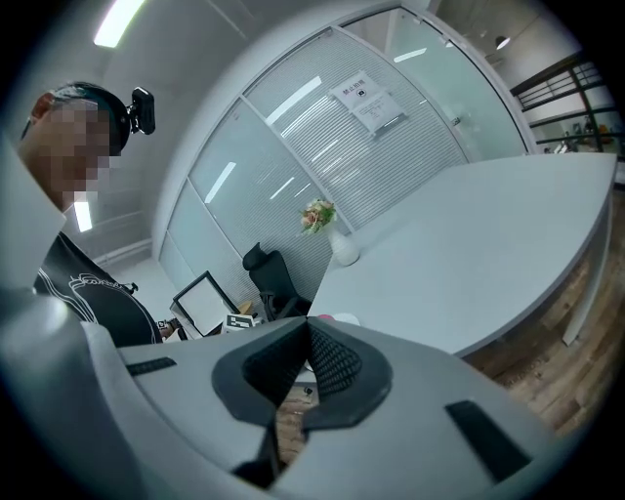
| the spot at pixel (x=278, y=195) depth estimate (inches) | 47.8 |
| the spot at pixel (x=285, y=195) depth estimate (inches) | 47.1 |
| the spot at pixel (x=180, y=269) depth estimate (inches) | 81.4 |
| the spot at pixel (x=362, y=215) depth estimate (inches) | 42.0 |
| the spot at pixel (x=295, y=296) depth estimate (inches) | 47.3 |
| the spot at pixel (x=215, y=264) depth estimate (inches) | 67.4 |
